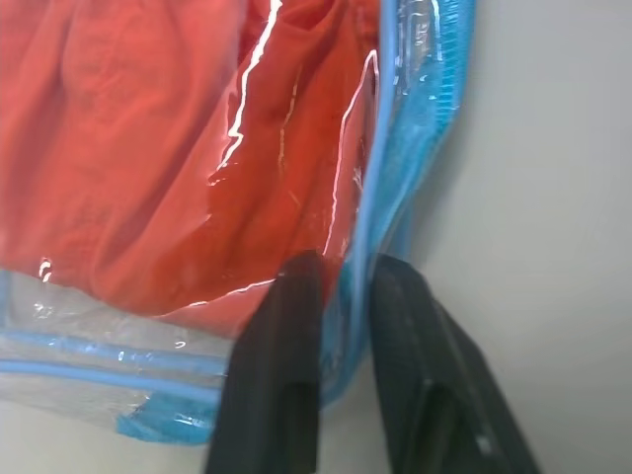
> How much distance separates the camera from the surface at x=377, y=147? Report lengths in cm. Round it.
9 cm
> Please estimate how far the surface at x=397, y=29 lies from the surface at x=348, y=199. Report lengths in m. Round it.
0.05 m
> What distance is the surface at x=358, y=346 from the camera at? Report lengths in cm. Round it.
8 cm
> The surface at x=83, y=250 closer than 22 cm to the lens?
Yes
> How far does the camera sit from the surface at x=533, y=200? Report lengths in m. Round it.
0.10 m
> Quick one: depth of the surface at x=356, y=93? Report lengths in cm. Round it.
10 cm
